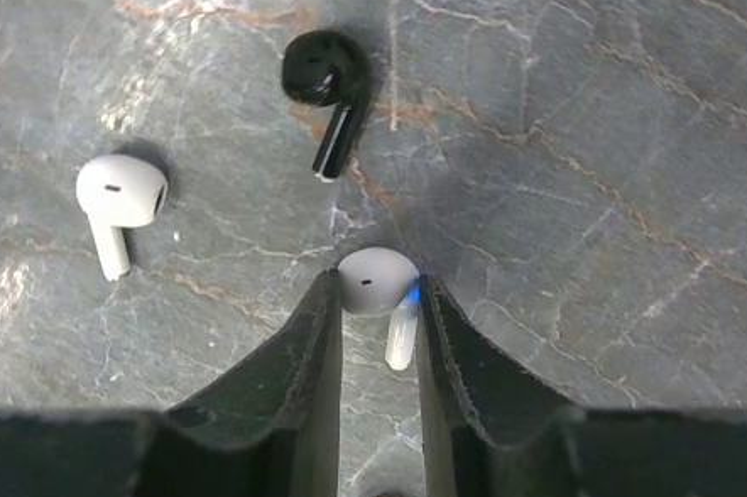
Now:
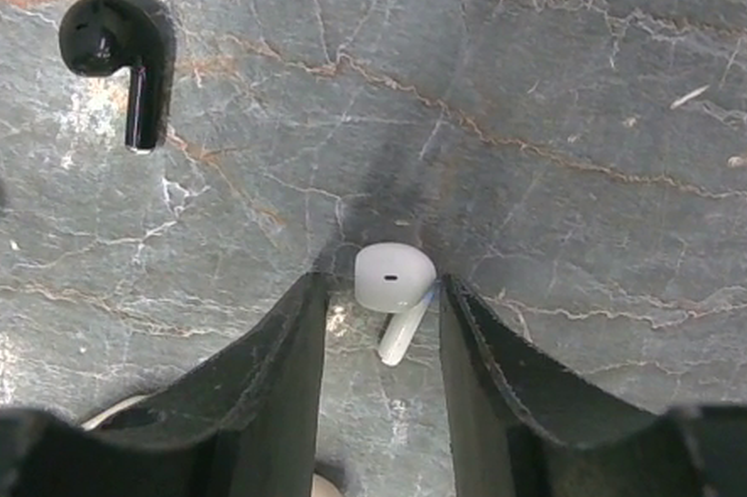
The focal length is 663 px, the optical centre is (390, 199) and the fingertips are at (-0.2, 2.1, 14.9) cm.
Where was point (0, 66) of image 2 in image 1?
[212, 72]
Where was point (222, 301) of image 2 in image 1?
[355, 329]
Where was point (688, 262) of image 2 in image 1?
out of view
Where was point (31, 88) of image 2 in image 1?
[234, 98]
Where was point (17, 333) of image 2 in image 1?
[155, 316]
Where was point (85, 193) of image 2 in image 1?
[256, 203]
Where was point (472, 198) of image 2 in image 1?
[619, 286]
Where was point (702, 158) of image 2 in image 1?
out of view
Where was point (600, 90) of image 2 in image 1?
out of view
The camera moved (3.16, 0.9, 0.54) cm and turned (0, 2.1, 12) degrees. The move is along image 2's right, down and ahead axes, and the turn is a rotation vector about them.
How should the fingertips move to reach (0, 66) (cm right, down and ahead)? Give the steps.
Match in image 1: (212, 72)
Lens distortion: small
With the camera's turn undone = (212, 72) rotated by (0, -2.1, -12) degrees = (163, 113)
Parallax in x = 163 − 0 = 163 px
Pixels from centre = 163 − 390 = -227 px
Depth = (focal length × move right − pixels from centre × move ahead) / parallax = (663 × 3.16 − (-227) × 0.54) / 163 = (2095.08 − (-122.58)) / 163 = 2217.66 / 163 = 13.6 cm
Right of the camera = (x − centre x) × depth / focal length = (0 − 390) × 13.6 / 663 = -8.0 cm
Down from the camera = (y − centre y) × depth / focal length = (66 − 199) × 13.6 / 663 = -2.7 cm
From the fingertips = (right, down, depth) − fingertips = (-8.0, -2.7, 13.6) − (-0.2, 2.1, 14.9) = (-7.8, -4.8, -1.3) cm
Would the fingertips close on that exact spot? no
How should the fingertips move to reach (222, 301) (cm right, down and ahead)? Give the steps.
Match in image 1: (355, 329)
Lens distortion: small
With the camera's turn undone = (355, 329) rotated by (0, -2.1, -12) degrees = (359, 336)
Parallax in x = 359 − 222 = 137 px
Pixels from centre = 359 − 390 = -31 px
Depth = (focal length × move right − pixels from centre × move ahead) / parallax = (663 × 3.16 − (-31) × 0.54) / 137 = (2095.08 − (-16.74)) / 137 = 2111.82 / 137 = 15.4 cm
Right of the camera = (x − centre x) × depth / focal length = (222 − 390) × 15.4 / 663 = -3.9 cm
Down from the camera = (y − centre y) × depth / focal length = (301 − 199) × 15.4 / 663 = 2.4 cm
From the fingertips = (right, down, depth) − fingertips = (-3.9, 2.4, 15.4) − (-0.2, 2.1, 14.9) = (-3.7, 0.3, 0.5) cm
Would the fingertips close on that exact spot? maybe
